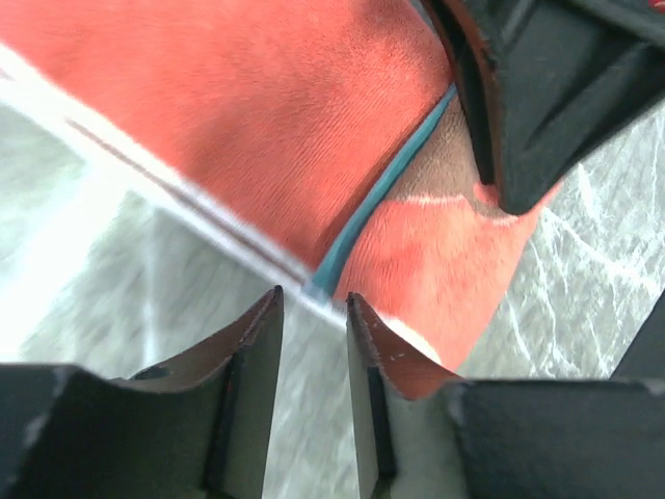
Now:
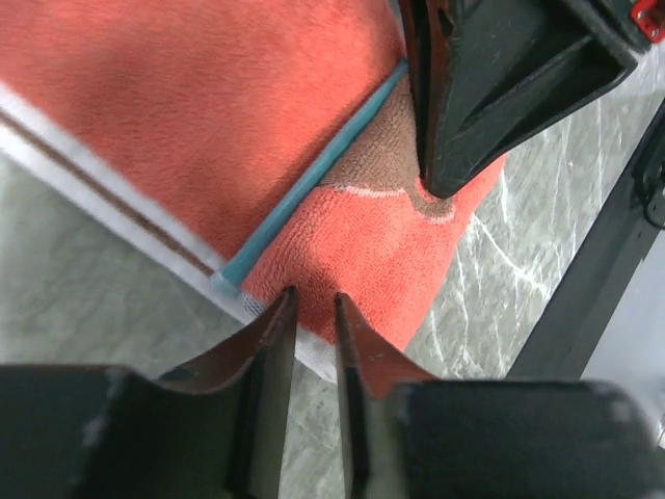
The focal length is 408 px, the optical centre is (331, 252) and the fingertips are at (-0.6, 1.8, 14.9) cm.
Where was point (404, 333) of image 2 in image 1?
[471, 328]
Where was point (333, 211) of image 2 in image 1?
[396, 219]
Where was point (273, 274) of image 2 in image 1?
[347, 279]
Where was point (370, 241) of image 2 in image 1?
[433, 244]
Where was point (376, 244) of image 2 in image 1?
[439, 246]
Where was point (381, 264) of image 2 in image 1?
[445, 263]
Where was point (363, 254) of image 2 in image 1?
[427, 255]
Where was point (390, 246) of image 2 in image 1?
[452, 247]
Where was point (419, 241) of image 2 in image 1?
[481, 242]
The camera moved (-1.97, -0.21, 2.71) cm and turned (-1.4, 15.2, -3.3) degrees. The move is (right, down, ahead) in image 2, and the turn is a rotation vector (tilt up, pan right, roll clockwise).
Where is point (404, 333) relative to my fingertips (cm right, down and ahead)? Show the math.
Match in image 1: (471, 328)
Lens distortion: small
Corrected for the turn = (471, 328) rotated by (1.4, -15.2, 3.3) degrees = (353, 319)
Parallax in x = 353 - 404 = -51 px
Pixels from centre = 353 - 331 = 22 px
Depth = (focal length * move right - pixels from centre * move ahead) / parallax = (408 * (-1.97) - 22 * 2.71) / (-51) = (-803.76 - 59.62) / (-51) = -863.38 / (-51) = 16.9 cm
Right of the camera = (x - centre x) * depth / focal length = (404 - 331) * 16.9 / 408 = 3.0 cm
Down from the camera = (y - centre y) * depth / focal length = (333 - 252) * 16.9 / 408 = 3.4 cm
Offset = (right, down, depth) - fingertips = (3.0, 3.4, 16.9) - (-0.6, 1.8, 14.9) = (3.6, 1.6, 2.0) cm
Would closing now pinch that exact spot? no
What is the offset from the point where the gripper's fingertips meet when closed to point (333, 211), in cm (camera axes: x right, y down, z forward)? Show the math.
Match in image 1: (396, 219)
Lens distortion: small
Corrected for the turn = (396, 219) rotated by (1.4, -15.2, 3.3) degrees = (289, 210)
Parallax in x = 289 - 333 = -44 px
Pixels from centre = 289 - 331 = -42 px
Depth = (focal length * move right - pixels from centre * move ahead) / parallax = (408 * (-1.97) - (-42) * 2.71) / (-44) = (-803.76 - (-113.82)) / (-44) = -689.94 / (-44) = 15.7 cm
Right of the camera = (x - centre x) * depth / focal length = (333 - 331) * 15.7 / 408 = 0.1 cm
Down from the camera = (y - centre y) * depth / focal length = (211 - 252) * 15.7 / 408 = -1.6 cm
Offset = (right, down, depth) - fingertips = (0.1, -1.6, 15.7) - (-0.6, 1.8, 14.9) = (0.7, -3.4, 0.8) cm
Would closing now pinch that exact spot? no
